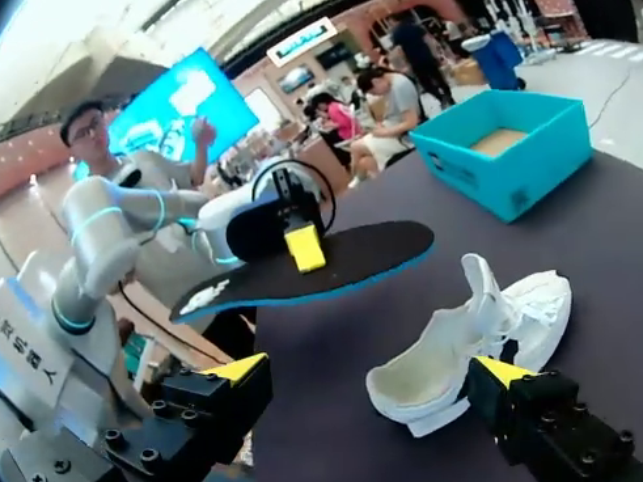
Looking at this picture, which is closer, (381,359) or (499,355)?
(499,355)

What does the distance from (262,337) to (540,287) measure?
625 mm

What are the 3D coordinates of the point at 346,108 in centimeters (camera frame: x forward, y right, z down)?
(308.4, 24.7, -162.1)

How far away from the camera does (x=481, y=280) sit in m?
0.212

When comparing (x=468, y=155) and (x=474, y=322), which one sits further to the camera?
(x=468, y=155)

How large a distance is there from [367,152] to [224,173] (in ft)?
9.996

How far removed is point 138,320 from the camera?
2463 millimetres

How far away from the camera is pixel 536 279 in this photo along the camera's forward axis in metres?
0.269

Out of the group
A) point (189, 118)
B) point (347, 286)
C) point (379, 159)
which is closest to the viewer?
point (347, 286)

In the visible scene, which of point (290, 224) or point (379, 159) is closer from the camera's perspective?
point (290, 224)

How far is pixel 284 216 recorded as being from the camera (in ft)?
0.906

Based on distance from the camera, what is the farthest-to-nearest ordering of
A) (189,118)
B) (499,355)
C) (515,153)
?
(189,118)
(515,153)
(499,355)

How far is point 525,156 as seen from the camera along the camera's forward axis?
36.1cm

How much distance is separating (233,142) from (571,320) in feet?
5.158

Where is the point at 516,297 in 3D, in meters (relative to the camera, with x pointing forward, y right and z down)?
(0.246, 0.214, 0.062)

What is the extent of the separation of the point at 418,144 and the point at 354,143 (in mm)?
1596

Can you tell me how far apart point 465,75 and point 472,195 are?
182.87 inches

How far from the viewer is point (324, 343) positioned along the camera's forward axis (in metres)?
0.522

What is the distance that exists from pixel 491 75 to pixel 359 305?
141.31 inches

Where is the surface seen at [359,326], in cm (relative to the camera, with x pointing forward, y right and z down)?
(49.5, 6.8, 16.0)

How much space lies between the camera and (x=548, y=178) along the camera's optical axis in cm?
38.4

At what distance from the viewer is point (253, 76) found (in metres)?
5.289

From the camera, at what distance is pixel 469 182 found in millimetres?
503
